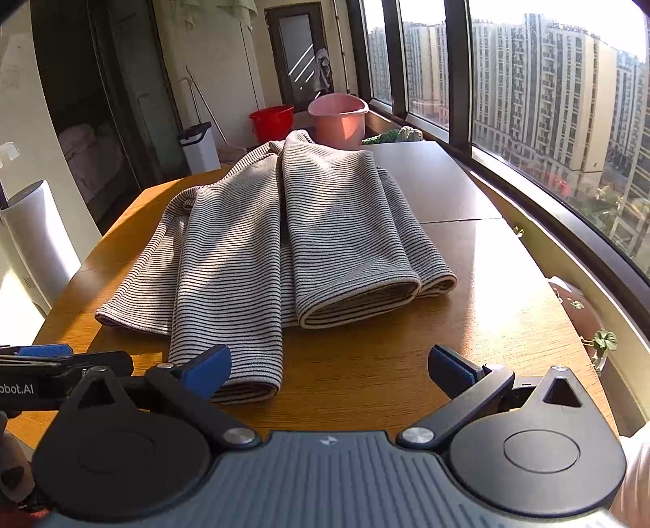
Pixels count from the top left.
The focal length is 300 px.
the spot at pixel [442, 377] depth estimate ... 0.4 feet
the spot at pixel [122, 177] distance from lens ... 6.4 feet
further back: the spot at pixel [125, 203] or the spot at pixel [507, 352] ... the spot at pixel [125, 203]
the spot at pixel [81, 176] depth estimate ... 4.7 feet
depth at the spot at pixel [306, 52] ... 6.4 feet
